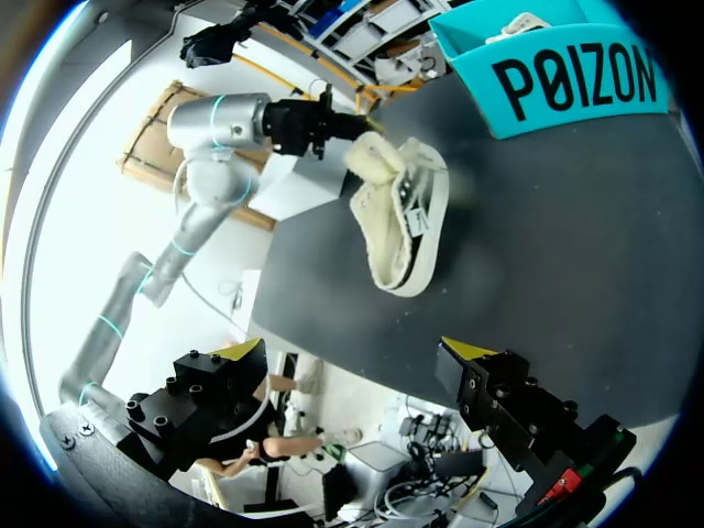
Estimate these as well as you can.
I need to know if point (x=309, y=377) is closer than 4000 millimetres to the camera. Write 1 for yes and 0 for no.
1
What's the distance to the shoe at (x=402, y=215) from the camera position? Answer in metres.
0.273
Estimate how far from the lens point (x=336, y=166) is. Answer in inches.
22.4
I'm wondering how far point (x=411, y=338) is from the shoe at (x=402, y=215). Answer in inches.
6.5
